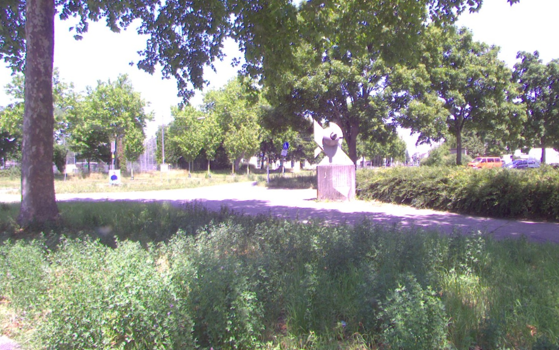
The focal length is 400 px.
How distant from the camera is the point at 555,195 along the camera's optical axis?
931 centimetres

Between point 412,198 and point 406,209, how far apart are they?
1.23 meters

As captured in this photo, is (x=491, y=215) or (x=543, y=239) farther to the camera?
(x=491, y=215)

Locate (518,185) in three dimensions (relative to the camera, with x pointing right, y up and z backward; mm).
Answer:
(6198, -265, -9867)

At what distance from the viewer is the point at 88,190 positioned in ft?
80.3

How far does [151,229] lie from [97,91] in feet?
182

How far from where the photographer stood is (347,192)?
15.6 meters

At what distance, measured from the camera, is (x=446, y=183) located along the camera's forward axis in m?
12.1

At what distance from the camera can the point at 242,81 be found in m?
8.89

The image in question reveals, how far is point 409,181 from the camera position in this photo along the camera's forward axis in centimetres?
1375

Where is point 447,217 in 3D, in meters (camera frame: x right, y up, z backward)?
(4.70, -1.13, -10.77)

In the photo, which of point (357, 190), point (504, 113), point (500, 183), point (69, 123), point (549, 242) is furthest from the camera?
point (69, 123)

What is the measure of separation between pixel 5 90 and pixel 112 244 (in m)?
51.3

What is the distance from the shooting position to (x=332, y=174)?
15.7m

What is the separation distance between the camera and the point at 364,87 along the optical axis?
817 inches

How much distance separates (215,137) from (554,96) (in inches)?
1194

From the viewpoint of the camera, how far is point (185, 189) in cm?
2658

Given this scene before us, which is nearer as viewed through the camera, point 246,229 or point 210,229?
point 246,229

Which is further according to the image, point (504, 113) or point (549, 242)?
point (504, 113)

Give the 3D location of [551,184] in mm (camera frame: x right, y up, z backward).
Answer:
(6798, -238, -9462)

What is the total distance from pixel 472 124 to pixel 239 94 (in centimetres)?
4528

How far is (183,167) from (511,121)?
191 ft

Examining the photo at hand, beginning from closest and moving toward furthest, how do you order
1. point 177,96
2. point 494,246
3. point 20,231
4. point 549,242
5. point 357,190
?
point 494,246 < point 549,242 < point 20,231 < point 177,96 < point 357,190
